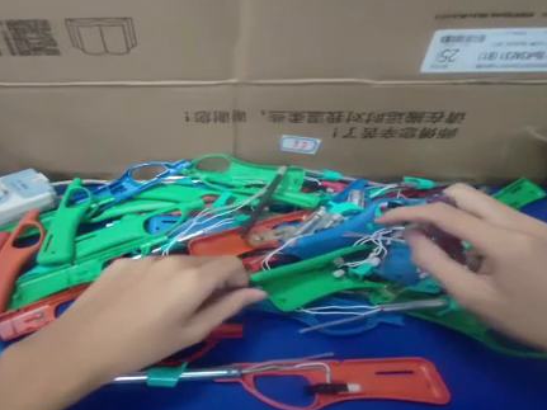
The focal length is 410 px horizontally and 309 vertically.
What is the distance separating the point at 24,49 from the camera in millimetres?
341

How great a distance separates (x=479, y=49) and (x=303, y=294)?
31.8 cm

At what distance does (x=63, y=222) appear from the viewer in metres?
0.377

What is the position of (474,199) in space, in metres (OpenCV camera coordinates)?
(0.119, -0.005, 0.268)

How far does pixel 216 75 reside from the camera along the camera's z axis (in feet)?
1.258

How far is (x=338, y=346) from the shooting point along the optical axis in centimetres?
31.9

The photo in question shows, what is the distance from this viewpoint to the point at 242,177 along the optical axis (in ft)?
1.485

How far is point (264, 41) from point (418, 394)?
0.378 meters

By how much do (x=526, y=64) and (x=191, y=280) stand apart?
15.25 inches

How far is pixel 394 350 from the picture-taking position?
323 millimetres

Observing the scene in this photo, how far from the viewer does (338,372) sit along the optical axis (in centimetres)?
30.2

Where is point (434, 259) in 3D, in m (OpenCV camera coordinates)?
(0.094, 0.043, 0.266)

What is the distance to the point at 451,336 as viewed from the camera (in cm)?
34.1

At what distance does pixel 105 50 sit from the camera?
1.142 ft

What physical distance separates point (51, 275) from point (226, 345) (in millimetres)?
174

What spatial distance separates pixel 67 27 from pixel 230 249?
0.979 ft

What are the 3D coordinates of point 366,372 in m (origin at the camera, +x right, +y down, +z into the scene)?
(0.061, 0.153, 0.303)

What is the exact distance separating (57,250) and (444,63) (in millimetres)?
416
